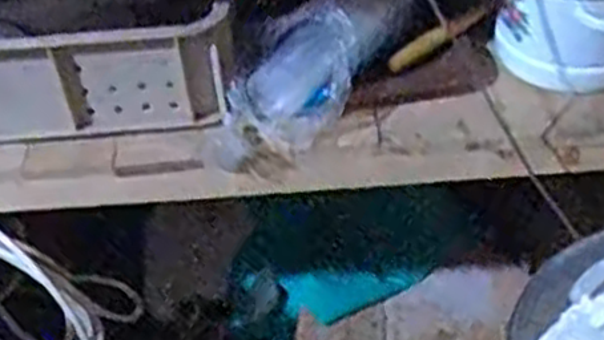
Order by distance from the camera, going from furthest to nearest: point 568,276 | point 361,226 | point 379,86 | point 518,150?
point 361,226 → point 379,86 → point 518,150 → point 568,276

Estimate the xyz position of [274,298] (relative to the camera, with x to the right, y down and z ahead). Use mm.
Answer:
(-43, 203, 1466)

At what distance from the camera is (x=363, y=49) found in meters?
1.127

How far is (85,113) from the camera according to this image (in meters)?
1.081

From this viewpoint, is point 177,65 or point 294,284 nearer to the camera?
point 177,65

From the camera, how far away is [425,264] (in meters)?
1.508

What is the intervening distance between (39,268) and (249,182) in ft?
1.001

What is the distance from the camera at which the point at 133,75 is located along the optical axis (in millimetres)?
1063

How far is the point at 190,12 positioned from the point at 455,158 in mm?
348

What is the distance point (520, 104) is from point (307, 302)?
0.538 metres

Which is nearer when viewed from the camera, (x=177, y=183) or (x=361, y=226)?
(x=177, y=183)

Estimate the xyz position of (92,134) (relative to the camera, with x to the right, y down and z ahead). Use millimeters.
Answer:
(-245, -41, 1096)

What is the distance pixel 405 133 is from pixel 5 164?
46.8cm

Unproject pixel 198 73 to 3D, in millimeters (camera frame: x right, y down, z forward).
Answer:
(-119, -112, 1081)

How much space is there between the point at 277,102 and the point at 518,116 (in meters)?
0.283

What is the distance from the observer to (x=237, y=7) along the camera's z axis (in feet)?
3.470

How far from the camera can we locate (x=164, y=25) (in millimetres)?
1032

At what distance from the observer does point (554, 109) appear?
3.594 feet

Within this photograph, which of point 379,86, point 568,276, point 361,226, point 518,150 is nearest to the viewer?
point 568,276

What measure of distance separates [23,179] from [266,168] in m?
0.288

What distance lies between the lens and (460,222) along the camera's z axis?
1491 millimetres

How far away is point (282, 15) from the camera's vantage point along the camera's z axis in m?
1.084

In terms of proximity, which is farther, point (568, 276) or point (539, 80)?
point (539, 80)
